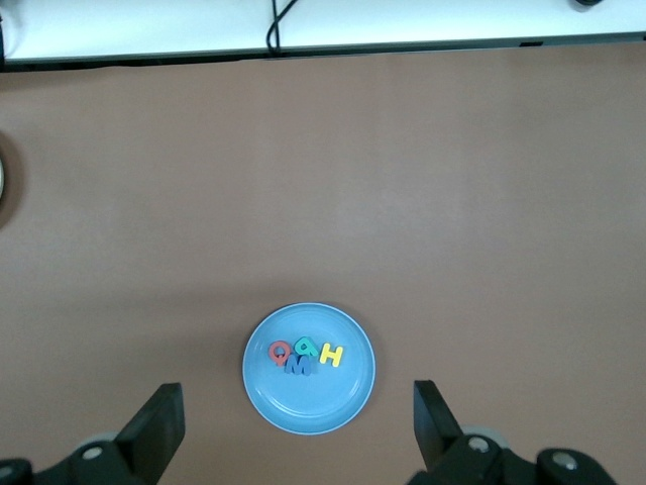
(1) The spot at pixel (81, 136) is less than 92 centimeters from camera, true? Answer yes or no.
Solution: yes
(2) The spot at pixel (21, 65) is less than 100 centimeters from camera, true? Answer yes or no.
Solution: yes
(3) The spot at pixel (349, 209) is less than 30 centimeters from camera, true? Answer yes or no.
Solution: no
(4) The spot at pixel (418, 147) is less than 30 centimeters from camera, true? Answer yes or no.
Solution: no
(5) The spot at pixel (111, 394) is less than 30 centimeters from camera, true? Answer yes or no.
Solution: no
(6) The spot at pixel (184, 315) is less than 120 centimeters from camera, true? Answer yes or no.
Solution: yes
